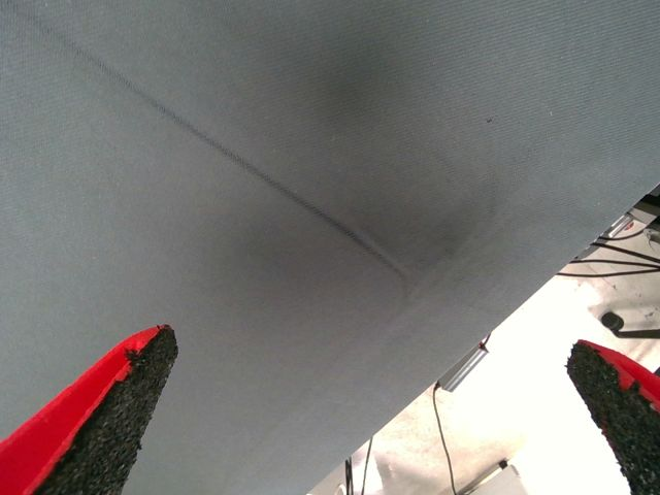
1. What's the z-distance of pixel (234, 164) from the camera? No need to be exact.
Looks like 146 mm.
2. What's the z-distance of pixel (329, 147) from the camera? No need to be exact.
Looks like 148 mm.
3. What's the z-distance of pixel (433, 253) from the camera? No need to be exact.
Looks like 177 mm.
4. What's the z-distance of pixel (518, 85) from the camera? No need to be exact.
Looks like 148 mm.
